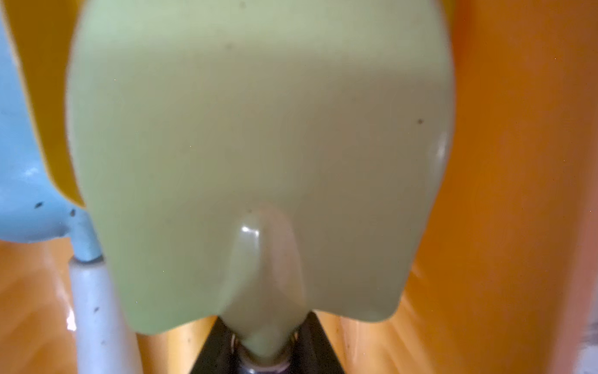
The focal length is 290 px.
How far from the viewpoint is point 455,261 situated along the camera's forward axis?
85 mm

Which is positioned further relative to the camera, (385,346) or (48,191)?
(385,346)

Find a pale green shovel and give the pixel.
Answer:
[262,112]

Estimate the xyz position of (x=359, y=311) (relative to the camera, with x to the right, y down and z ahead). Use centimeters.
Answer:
(1.5, 3.0, 8.2)

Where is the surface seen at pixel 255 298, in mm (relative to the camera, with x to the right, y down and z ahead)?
(-11, 25, 71)

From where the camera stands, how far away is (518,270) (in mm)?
68

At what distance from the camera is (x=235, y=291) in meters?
0.072

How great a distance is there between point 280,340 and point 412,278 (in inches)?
2.09

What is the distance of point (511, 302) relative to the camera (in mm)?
71

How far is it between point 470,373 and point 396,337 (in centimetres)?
3.9

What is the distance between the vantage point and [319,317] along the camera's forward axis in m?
0.132

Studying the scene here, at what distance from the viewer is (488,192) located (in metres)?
0.071

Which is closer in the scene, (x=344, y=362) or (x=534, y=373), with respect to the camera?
(x=534, y=373)

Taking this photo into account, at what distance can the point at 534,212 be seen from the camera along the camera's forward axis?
0.206 feet

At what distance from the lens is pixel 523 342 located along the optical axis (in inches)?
2.75

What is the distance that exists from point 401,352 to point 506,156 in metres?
0.087

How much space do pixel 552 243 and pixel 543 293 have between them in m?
0.010

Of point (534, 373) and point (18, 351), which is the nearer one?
point (534, 373)
